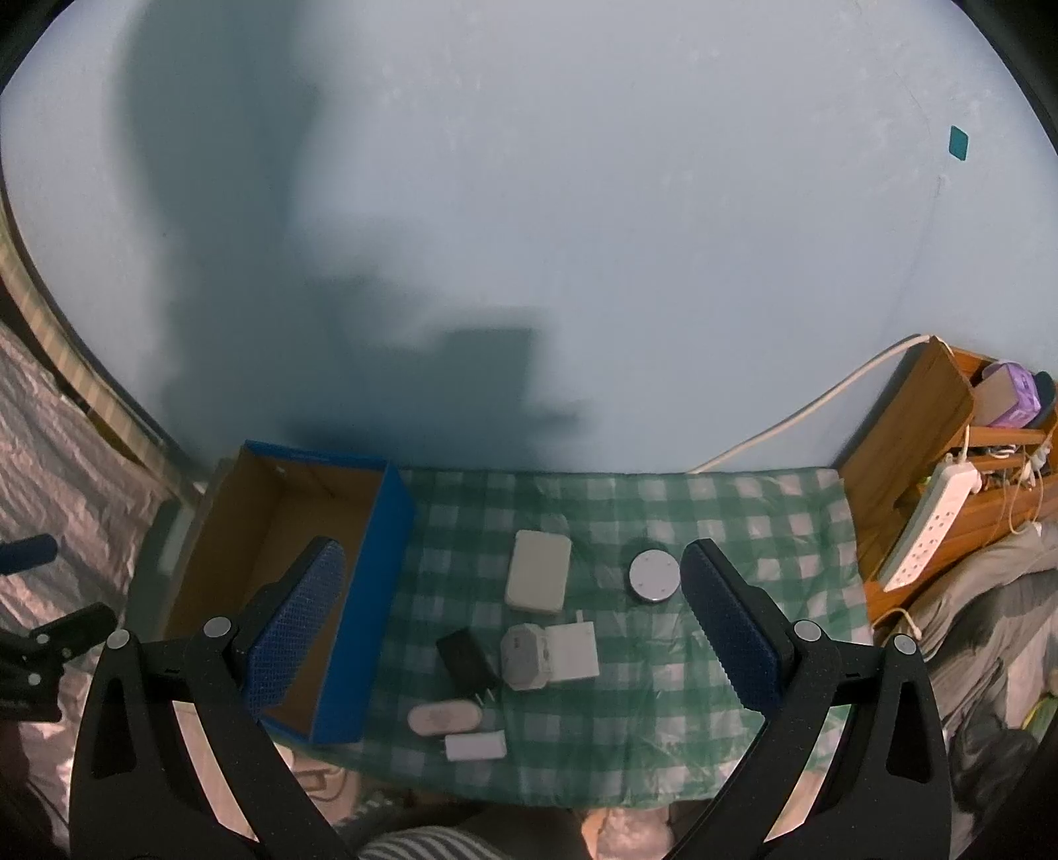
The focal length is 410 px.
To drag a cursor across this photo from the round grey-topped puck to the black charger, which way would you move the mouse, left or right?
left
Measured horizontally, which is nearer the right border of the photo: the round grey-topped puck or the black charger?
the round grey-topped puck
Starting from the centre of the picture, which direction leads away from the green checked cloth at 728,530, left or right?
left
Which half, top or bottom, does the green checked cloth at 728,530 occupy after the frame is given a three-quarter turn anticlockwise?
bottom
